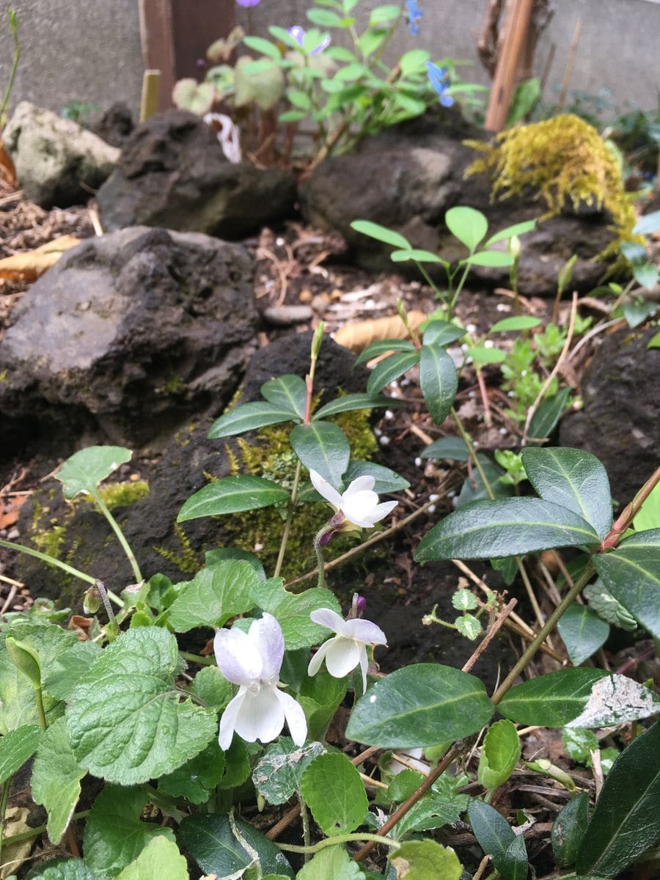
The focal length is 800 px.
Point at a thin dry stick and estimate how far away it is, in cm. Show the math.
Position in the image: (554, 369)
Edge pixels: (522, 445), (576, 292)
Apparent span = sqrt((576 - 522)^2 + (445 - 292)^2) = 162 px
Actual span ≈ 5.3 cm
Depth = focal length * actual span / apparent span = 800 * 5.3 / 162 = 26.2 cm
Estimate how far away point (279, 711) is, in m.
0.161
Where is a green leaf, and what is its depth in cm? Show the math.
Position in the image: (504, 529)
Edge pixels: (419, 542), (587, 523)
Apparent span = sqrt((587 - 419)^2 + (542 - 523)^2) = 169 px
Actual span ≈ 3.4 cm
Depth = focal length * actual span / apparent span = 800 * 3.4 / 169 = 16.1 cm
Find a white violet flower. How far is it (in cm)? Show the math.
Position in the image: (257, 683)
Edge pixels: (251, 624), (265, 742)
Apparent span = sqrt((265 - 251)^2 + (742 - 624)^2) = 119 px
Actual span ≈ 2.4 cm
Depth = focal length * actual span / apparent span = 800 * 2.4 / 119 = 16.1 cm
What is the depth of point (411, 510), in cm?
24.7
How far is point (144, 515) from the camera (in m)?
0.227
